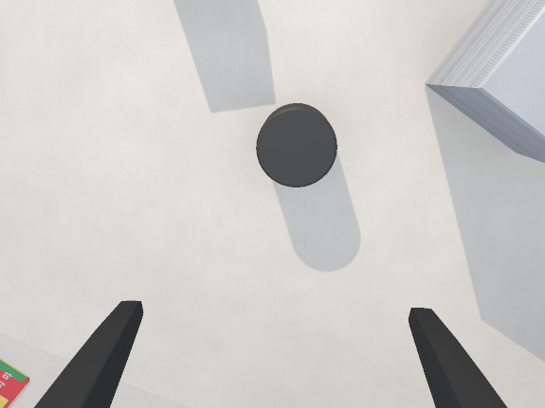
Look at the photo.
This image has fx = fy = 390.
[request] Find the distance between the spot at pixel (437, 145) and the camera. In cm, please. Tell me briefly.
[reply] Approximately 19.1 cm.
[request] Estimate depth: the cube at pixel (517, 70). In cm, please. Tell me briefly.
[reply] Roughly 12.7 cm.
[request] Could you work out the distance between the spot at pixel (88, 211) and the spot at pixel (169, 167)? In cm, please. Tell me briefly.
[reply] Looks like 5.3 cm.
